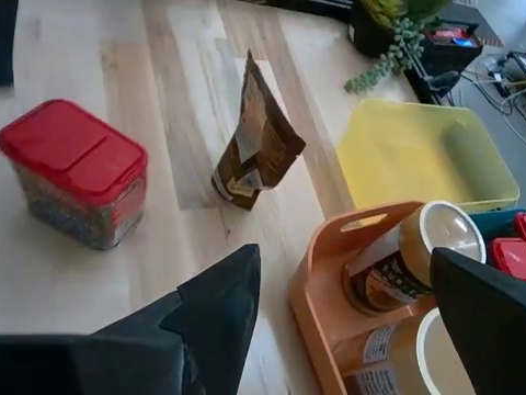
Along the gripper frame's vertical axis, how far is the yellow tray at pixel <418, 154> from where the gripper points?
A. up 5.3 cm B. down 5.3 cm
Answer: B. down 5.3 cm
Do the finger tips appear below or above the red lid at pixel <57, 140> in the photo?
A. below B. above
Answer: A. below
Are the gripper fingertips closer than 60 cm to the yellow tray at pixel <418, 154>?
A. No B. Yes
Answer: B. Yes
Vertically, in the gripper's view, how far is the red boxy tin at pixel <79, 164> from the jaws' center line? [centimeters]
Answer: Up 0.5 cm.
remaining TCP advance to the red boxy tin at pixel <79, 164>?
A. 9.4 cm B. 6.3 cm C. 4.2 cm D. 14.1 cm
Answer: A. 9.4 cm
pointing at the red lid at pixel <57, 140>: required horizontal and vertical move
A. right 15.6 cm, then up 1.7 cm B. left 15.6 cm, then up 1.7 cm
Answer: B. left 15.6 cm, then up 1.7 cm
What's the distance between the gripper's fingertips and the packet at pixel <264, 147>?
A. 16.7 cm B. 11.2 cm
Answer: A. 16.7 cm
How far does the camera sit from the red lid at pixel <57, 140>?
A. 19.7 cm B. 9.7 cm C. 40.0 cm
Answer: A. 19.7 cm
